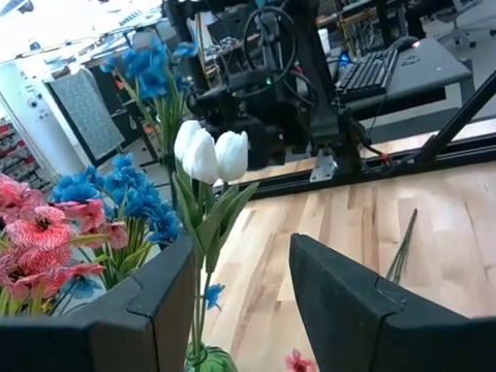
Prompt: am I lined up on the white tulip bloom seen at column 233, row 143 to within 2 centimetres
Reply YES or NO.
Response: YES

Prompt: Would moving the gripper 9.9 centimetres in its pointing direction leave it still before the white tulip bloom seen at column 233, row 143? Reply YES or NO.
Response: YES

